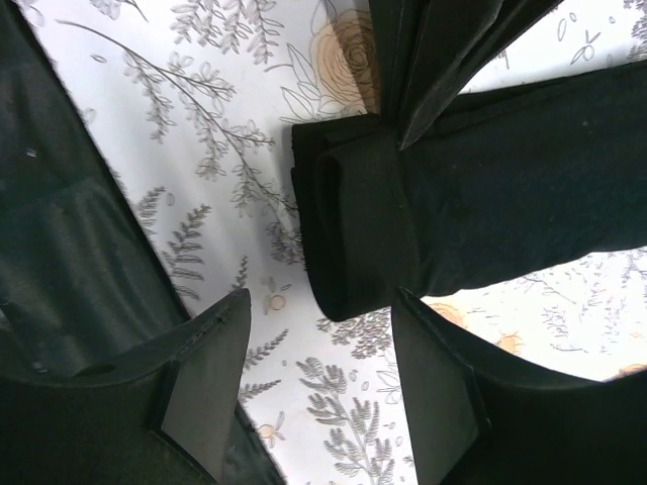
Q1. What's the range from the camera to the surface at 626,66? Roughly is fine.
A1. 198 millimeters

Q2. depth of the surface at 80,399
Roughly is fine.
A2. 47 millimeters

Q3. What's the distance from my viewpoint to the surface at 368,104? Roughly is fine.
A3. 179 millimeters

Q4. Say the depth of the surface at 618,24. Roughly is fine.
A4. 202 millimeters

